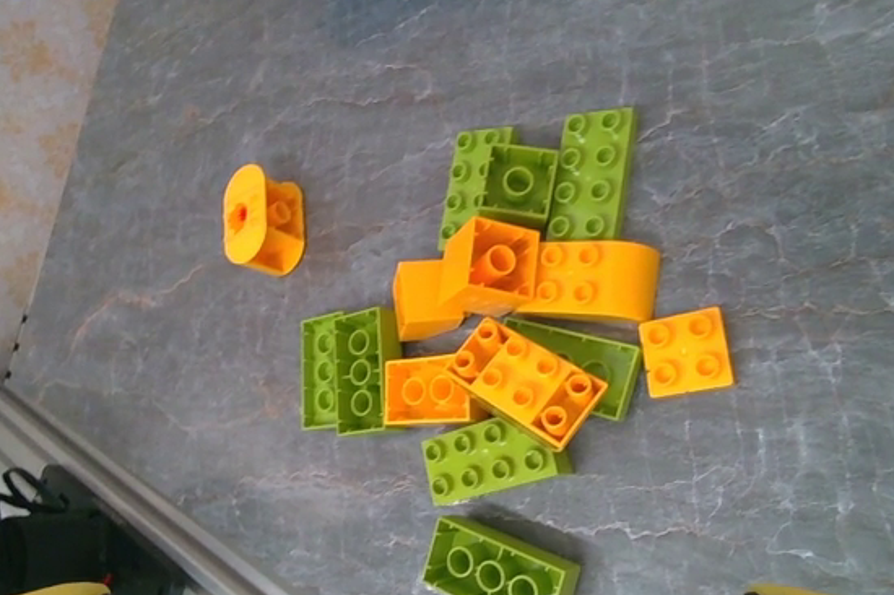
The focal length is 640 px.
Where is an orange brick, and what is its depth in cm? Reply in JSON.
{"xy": [685, 345], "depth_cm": 25.3}
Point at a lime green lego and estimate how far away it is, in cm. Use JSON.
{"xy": [363, 334], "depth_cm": 33.7}
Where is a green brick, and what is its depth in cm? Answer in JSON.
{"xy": [511, 581], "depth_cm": 26.8}
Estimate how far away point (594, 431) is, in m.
0.279
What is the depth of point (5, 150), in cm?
61.9
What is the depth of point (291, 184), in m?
0.402
